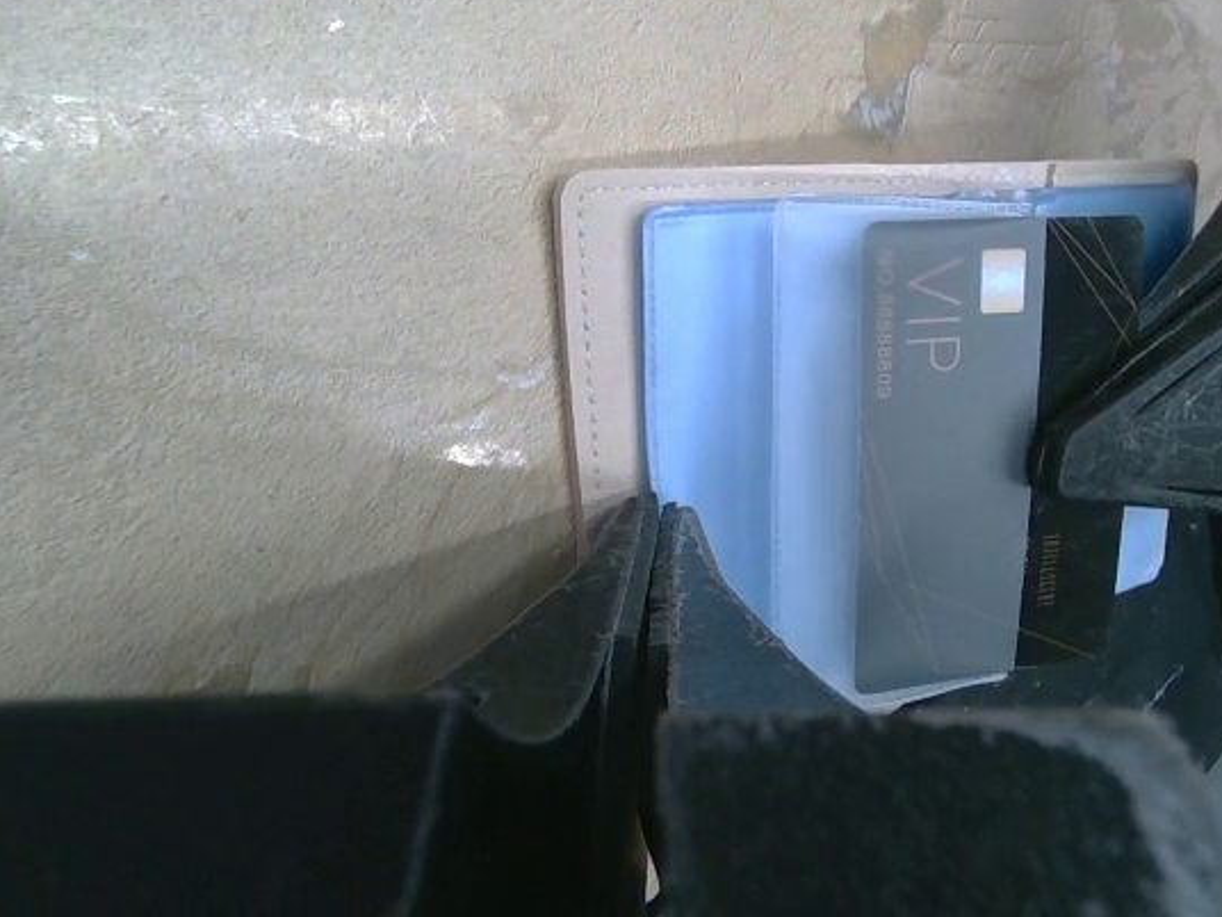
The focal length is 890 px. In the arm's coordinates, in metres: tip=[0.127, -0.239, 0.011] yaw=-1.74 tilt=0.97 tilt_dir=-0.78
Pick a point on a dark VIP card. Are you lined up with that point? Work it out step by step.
Dark VIP card: pixel (992, 318)
Going straight down, the gripper lands at: (637, 517)
Gap right in the image ≈ 0.047 m
Gap up in the image ≈ 0.034 m
Image right, in the arm's axes = (cos(yaw), sin(yaw)) = (cos(-1.74), sin(-1.74)) = (-0.168, -0.986)
Image up, in the arm's axes = (-sin(yaw), cos(yaw)) = (0.986, -0.168)
Move = gap right · image right + gap up · image up = 0.047 · (-0.168, -0.986) + 0.034 · (0.986, -0.168) = (0.026, -0.052) m
New position = tip + move = (0.127, -0.239) + (0.026, -0.052) = (0.153, -0.291) m
Distance to move = √(0.026² + (-0.052)²) = 0.058 m
Lined up (within 0.02 m)? 0.058 ≥ 0.02, so no
